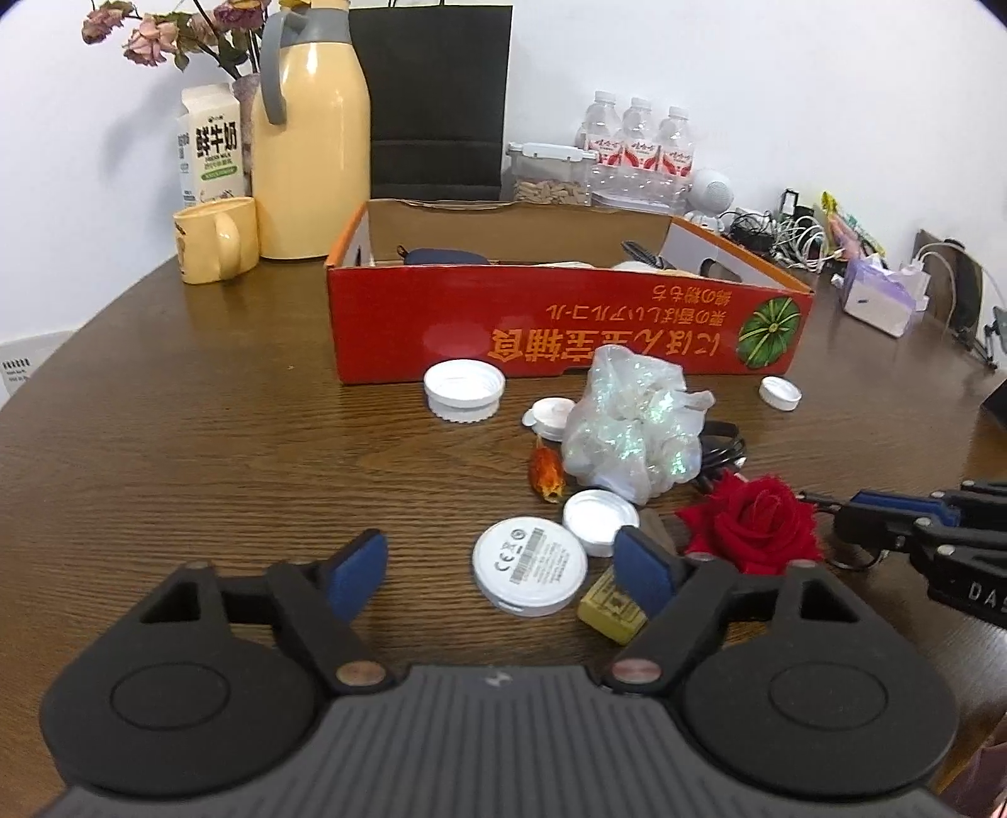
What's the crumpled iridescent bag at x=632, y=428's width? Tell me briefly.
0.054 m

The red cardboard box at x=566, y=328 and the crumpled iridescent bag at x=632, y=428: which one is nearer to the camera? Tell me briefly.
Going with the crumpled iridescent bag.

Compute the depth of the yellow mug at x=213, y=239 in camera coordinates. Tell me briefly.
Approximately 0.377 m.

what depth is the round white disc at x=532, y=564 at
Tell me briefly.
0.159 m from the camera.

